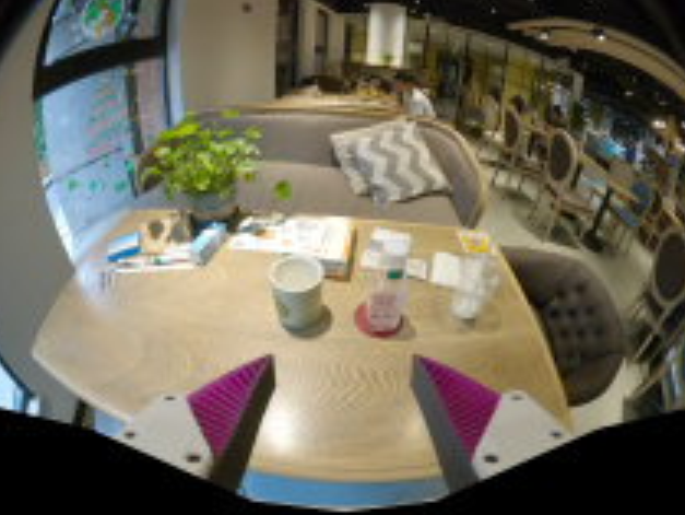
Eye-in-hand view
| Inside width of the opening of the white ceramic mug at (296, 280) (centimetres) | 7.8 |
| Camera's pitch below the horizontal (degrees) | 39 |
